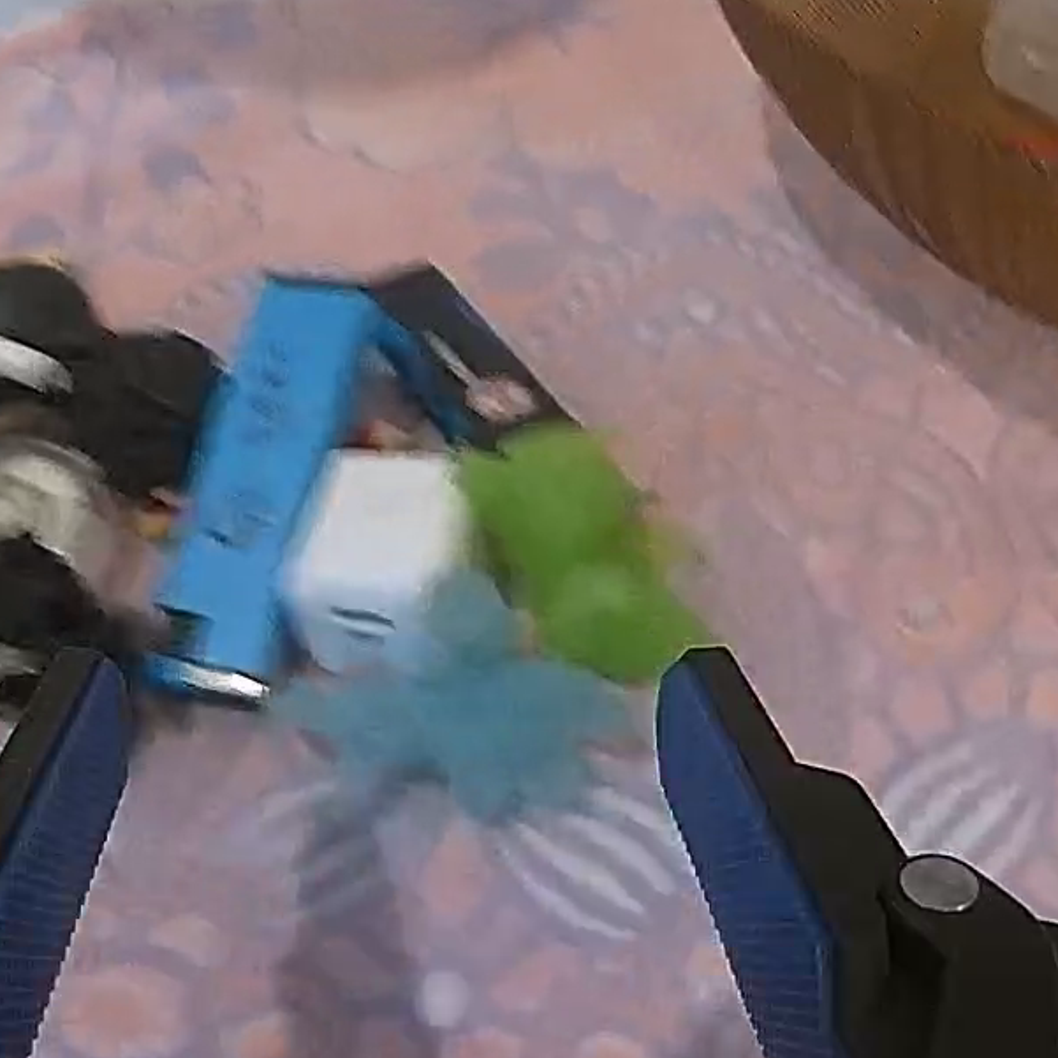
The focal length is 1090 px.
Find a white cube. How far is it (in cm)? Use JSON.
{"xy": [374, 581], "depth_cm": 16.3}
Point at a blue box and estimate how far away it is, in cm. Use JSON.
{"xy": [259, 493], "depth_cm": 18.8}
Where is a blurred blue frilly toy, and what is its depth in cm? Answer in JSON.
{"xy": [462, 722], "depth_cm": 15.6}
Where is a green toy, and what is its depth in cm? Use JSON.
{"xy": [576, 546], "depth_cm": 16.4}
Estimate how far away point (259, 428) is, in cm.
19.4
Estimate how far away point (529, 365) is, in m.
0.23
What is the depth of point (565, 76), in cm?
30.6
